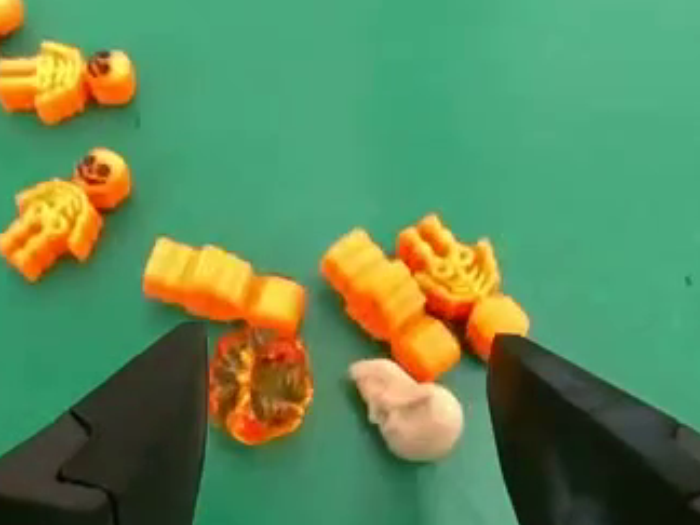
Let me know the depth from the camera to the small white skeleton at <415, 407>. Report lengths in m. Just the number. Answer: 0.140
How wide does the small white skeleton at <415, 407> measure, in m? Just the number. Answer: 0.014
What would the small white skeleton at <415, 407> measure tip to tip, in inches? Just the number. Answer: 0.8
